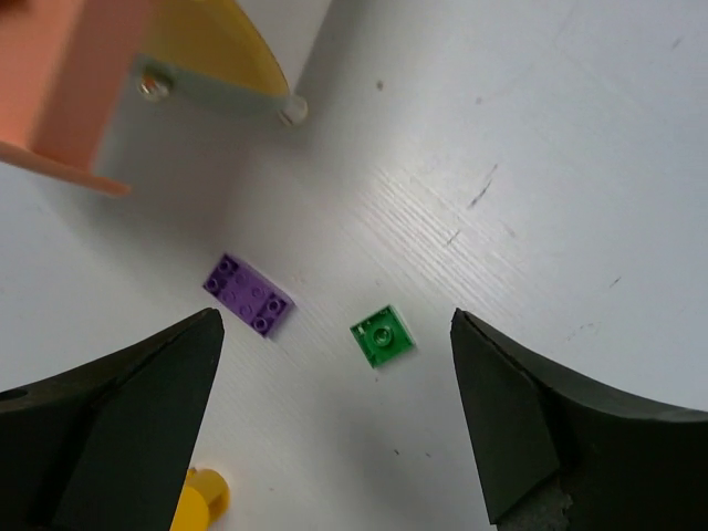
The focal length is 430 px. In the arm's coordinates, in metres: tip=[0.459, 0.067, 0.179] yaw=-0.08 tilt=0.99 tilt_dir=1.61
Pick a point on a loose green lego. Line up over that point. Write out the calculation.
Loose green lego: pixel (383, 337)
Where the gripper would land: (385, 317)
Error right in the image: about -0.002 m
Error up in the image: about -0.014 m
Image right, in the arm's axes = (cos(yaw), sin(yaw)) = (cos(-0.08), sin(-0.08)) = (0.997, -0.080)
Image up, in the arm's axes = (-sin(yaw), cos(yaw)) = (0.080, 0.997)
Move = error right * image right + error up * image up = -0.002 * (0.997, -0.080) + (-0.014) * (0.080, 0.997) = (-0.003, -0.014) m
Target = tip + move = (0.459, 0.067) + (-0.003, -0.014) = (0.456, 0.053) m
Length of the move = sqrt((-0.003)^2 + (-0.014)^2) = 0.014 m
Lined up before the move (within 0.02 m)? 0.014 < 0.02, so yes
